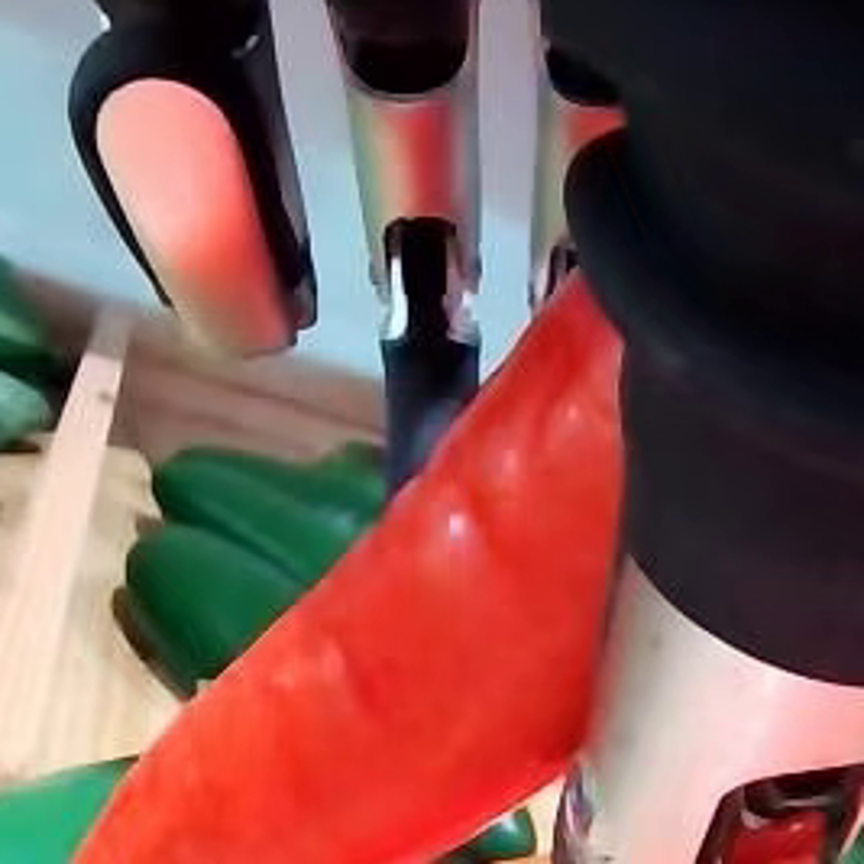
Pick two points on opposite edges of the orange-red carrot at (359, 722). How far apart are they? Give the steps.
Real span ≈ 3.6 cm
Edges: (262, 635), (479, 829)
Span in pixels = √((479 − 262)² + (829 − 635)²) = 291 px
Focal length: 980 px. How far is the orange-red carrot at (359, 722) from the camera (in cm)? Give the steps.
Depth = focal length × real span / span in pixels = 980 × 3.6 / 291 = 12.1 cm
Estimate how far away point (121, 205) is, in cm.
11.5
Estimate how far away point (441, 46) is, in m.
0.122
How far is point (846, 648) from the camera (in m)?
0.073
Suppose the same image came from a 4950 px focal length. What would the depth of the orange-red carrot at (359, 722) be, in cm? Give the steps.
Depth = focal length × real span / span in pixels = 4950 × 3.6 / 291 = 61.2 cm
